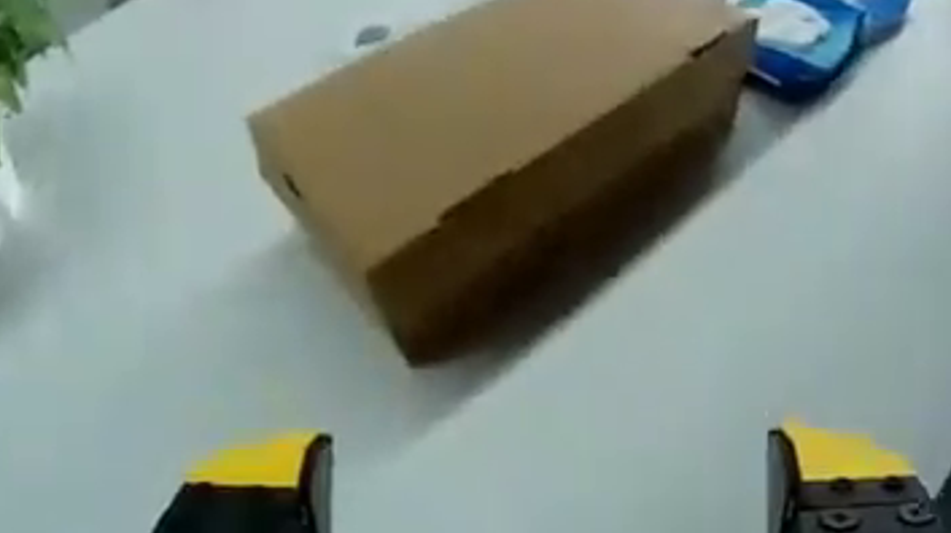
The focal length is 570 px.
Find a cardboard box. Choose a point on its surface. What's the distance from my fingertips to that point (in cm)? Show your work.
Where the fingertips would meet: at (539, 405), depth ≈ 12.4 cm
Cardboard box: at (497, 138), depth ≈ 27.8 cm
Ahead = object depth - fingertip depth = 27.8 - 12.4 = 15.4 cm
Right of the fingertips ≈ -2.4 cm
Down from the fingertips ≈ -7.4 cm
Distance = √(ahead² + right² + down²) = √(15.4² + (-2.4)² + (-7.4)²) = 17.3 cm
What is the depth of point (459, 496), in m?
0.232
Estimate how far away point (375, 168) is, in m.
0.268
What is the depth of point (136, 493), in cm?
21.7
